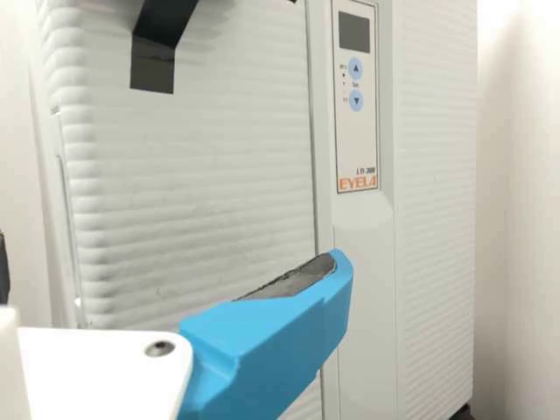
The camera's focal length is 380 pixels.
(1) what is distance of the spot at pixel 171,129 to the camera
(in cm)
Solution: 17.2cm, roughly.
(2) What's the depth to the spot at pixel 124,117 in cm?
Solution: That's 16.0cm.
(3) Depth estimate for the spot at pixel 125,186, please. (in cm)
Solution: 16.2cm or so.
(4) distance from camera to the spot at pixel 379,346 in cm?
Solution: Estimated at 28.0cm.
